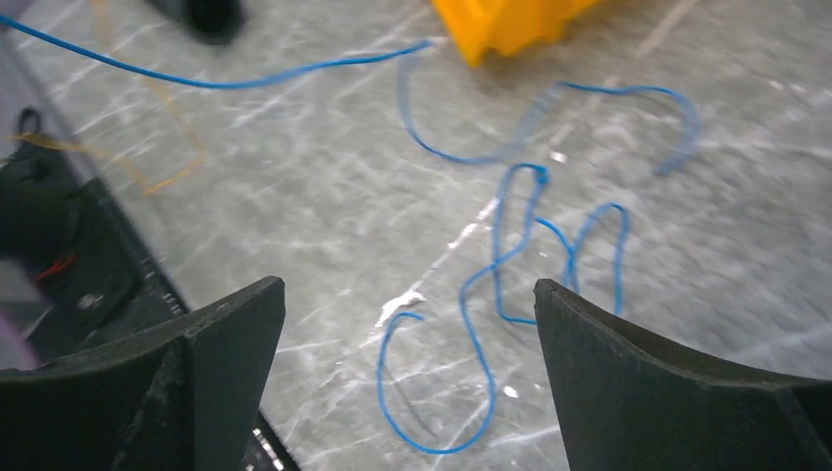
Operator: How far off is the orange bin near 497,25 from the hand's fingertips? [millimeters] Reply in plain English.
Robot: The orange bin near 497,25 is 166 mm away.
